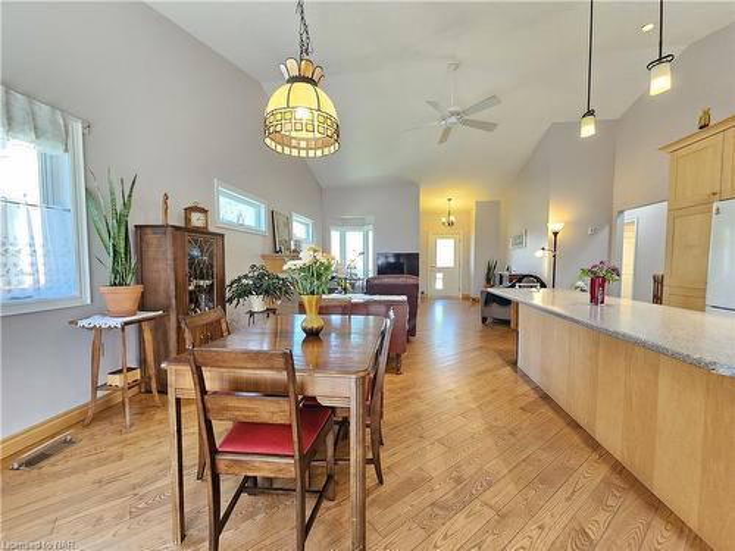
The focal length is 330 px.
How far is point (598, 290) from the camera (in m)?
2.47
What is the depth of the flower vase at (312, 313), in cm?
176.5
